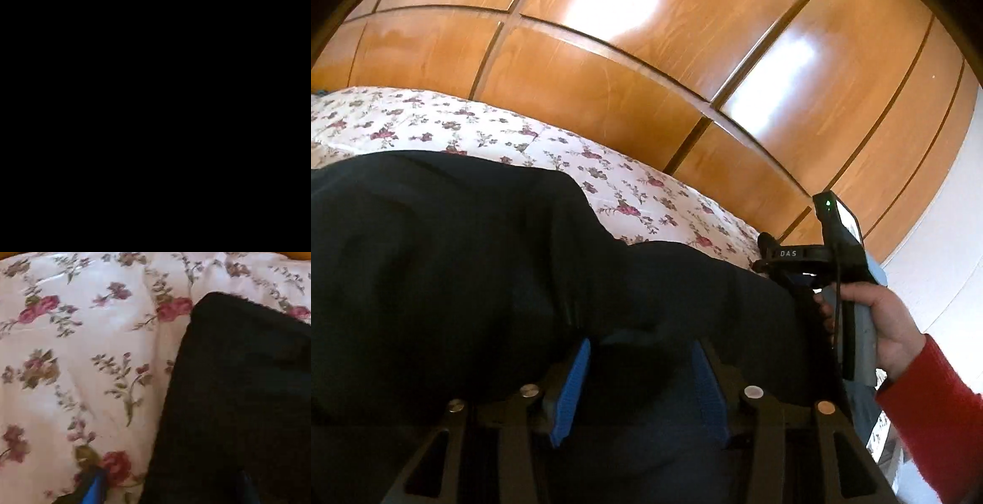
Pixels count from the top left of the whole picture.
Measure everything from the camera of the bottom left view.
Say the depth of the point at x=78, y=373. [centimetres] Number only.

15.2

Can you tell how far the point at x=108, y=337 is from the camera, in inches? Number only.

6.6

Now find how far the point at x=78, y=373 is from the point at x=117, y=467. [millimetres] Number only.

59

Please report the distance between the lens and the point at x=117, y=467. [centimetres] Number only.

12.4

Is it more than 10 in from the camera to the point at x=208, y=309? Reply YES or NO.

NO

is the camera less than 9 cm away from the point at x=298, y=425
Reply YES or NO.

NO

